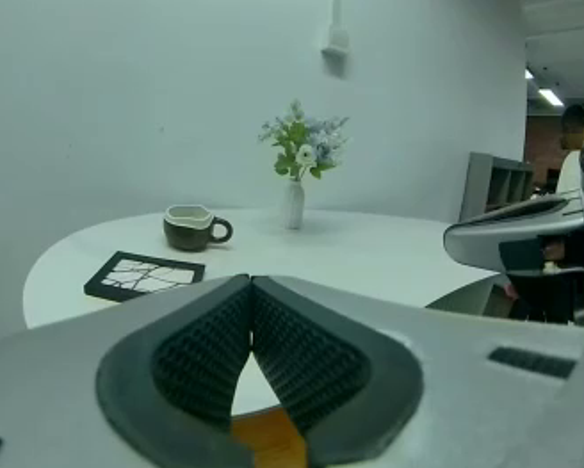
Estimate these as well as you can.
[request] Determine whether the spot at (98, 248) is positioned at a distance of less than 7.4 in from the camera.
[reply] no
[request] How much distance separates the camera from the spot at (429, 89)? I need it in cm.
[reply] 105.0 cm
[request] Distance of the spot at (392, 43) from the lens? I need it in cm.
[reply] 87.4 cm
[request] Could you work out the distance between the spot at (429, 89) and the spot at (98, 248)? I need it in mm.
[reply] 1339 mm
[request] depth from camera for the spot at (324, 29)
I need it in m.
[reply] 0.723 m
